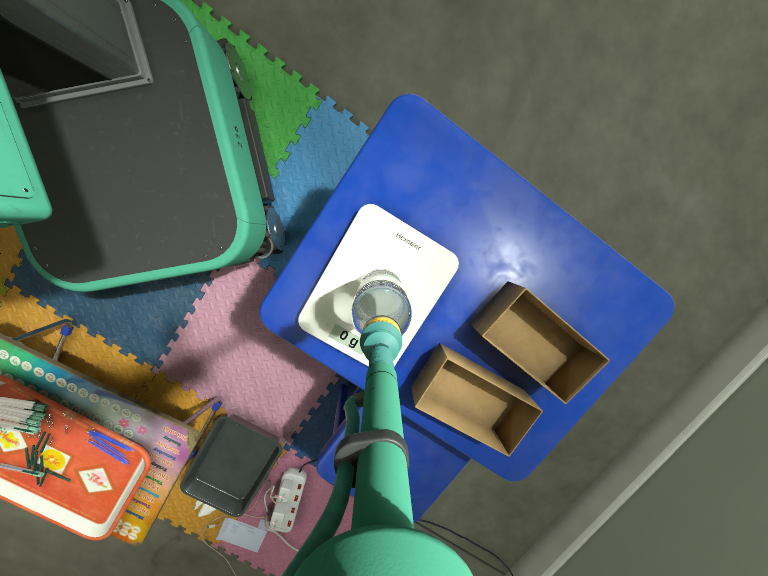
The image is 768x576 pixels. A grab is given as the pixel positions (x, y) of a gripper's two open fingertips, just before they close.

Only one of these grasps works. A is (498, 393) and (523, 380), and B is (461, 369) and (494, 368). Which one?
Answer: A

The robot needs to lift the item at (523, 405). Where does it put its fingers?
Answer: [[489, 393], [505, 366]]

